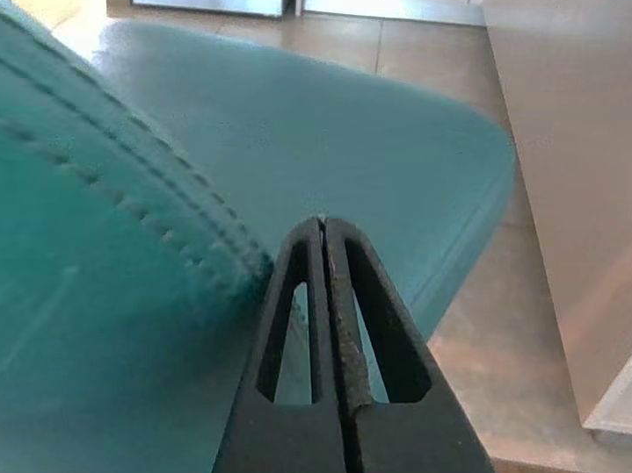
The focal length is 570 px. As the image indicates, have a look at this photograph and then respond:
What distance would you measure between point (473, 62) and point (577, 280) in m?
1.327

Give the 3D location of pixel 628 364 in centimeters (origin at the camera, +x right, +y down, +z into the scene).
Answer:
(39.1, 16.1, 72.3)

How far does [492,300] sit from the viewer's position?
3.755 ft

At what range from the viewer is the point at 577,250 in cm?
95.2

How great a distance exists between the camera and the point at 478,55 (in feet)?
6.846

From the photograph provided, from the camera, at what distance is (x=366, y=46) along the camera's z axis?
212.9cm

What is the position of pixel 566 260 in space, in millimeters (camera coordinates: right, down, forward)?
(427, 41, 990)

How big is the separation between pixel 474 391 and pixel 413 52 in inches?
57.38

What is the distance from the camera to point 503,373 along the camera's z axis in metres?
1.023

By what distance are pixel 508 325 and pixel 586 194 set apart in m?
0.294

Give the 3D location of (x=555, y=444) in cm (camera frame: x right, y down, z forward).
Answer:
(38.7, 33.8, 92.6)

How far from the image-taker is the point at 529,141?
1355 mm

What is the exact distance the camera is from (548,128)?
1.211 m

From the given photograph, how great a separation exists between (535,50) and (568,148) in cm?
44.7

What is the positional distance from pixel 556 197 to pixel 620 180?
269mm

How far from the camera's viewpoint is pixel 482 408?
96.8 cm

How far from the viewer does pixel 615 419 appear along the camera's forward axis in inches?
31.77

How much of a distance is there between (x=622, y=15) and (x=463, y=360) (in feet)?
2.032
